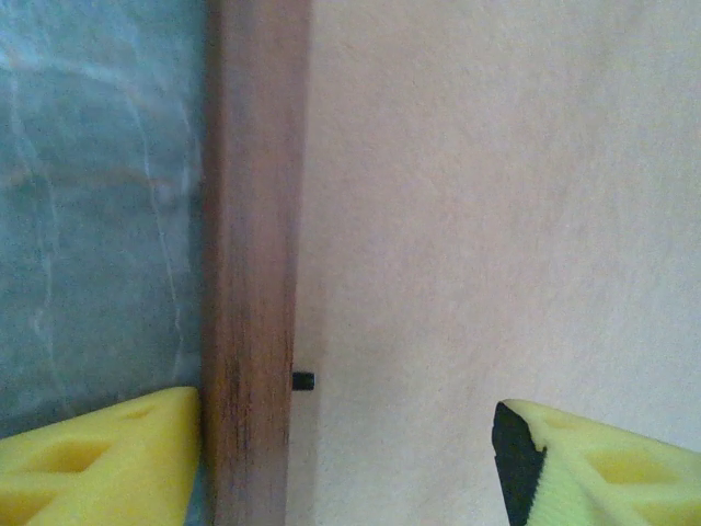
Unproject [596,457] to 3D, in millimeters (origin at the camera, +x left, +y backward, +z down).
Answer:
(-41, -69, 32)

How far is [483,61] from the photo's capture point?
0.11 meters

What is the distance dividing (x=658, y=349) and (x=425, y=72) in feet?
0.52

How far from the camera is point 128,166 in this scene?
77 mm

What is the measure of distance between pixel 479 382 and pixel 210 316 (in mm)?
88

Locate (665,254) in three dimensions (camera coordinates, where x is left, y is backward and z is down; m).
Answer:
(-0.126, -0.168, -0.004)

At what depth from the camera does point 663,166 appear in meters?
0.16

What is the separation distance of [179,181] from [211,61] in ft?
0.07

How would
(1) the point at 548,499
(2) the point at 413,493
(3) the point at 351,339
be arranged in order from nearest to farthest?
1. (1) the point at 548,499
2. (3) the point at 351,339
3. (2) the point at 413,493

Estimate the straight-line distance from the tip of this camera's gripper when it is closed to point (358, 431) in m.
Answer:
0.03

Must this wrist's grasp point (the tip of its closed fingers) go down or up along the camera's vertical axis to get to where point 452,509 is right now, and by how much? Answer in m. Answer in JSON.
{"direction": "down", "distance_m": 0.045}

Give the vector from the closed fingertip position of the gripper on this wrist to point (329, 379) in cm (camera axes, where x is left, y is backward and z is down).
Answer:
(0.5, -1.6, -0.5)

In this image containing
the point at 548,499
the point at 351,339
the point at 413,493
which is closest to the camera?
the point at 548,499

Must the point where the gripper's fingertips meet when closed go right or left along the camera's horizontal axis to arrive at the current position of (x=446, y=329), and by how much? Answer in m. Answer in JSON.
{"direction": "right", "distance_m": 0.028}

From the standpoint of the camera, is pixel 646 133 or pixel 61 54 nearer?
pixel 61 54

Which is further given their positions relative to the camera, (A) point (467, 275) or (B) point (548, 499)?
(A) point (467, 275)

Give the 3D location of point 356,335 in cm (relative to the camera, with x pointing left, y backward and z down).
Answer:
(-0.3, -11.1, 1.8)

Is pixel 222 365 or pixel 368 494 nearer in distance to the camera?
pixel 222 365

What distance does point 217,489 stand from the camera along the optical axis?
88 millimetres

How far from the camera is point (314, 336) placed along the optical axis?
106 mm

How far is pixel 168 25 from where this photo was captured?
0.248 ft

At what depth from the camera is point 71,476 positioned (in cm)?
6.2

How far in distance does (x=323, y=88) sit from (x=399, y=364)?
0.241 ft

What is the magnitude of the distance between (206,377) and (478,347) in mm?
81

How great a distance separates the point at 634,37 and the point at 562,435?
0.433 ft

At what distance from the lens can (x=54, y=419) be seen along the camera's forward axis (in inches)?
3.14

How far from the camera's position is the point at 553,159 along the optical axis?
0.428ft
